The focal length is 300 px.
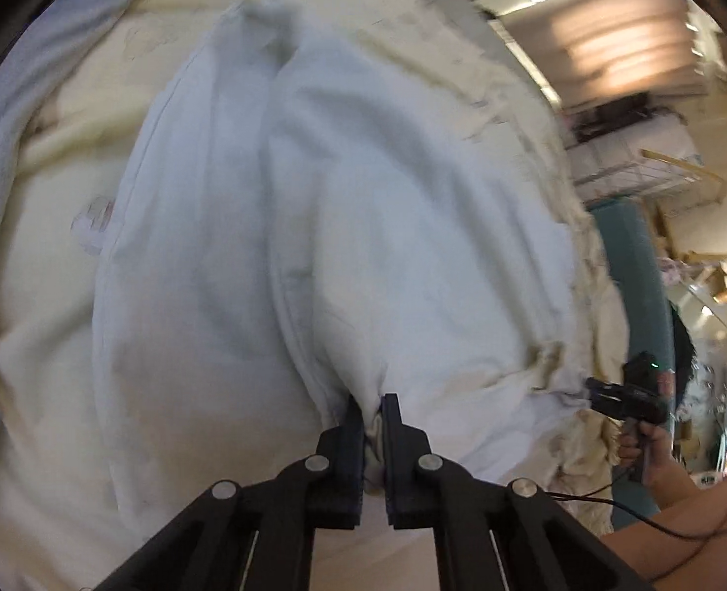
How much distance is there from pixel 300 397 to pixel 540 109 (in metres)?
0.734

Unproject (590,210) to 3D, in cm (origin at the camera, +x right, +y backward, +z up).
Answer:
(54.2, -56.1, 21.8)

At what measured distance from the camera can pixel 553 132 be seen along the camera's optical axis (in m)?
0.521

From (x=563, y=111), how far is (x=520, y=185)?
2305 millimetres

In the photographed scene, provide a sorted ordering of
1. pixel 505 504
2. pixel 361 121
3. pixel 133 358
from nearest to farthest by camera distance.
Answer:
pixel 505 504, pixel 133 358, pixel 361 121

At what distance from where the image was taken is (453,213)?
218 mm

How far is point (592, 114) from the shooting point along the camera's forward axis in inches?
63.08

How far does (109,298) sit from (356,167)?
151mm

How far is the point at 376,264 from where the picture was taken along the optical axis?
165 mm

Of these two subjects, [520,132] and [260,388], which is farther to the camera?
[520,132]

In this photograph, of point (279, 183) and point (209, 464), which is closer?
point (209, 464)

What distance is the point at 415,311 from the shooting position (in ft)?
0.592

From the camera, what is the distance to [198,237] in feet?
0.447

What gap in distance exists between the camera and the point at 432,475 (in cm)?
7.1

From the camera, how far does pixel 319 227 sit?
14.7 centimetres

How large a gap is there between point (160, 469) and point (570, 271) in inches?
21.84

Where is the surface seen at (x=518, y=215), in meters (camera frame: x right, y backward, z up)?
(0.166, -0.289, 0.089)

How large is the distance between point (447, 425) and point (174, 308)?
0.169m

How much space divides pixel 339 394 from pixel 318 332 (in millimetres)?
30

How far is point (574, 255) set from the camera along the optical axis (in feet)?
1.496

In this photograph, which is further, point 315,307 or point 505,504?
point 315,307

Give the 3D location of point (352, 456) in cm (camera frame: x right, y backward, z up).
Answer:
(-0.4, -8.3, -4.9)

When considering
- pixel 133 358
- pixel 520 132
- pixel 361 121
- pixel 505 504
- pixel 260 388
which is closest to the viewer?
pixel 505 504
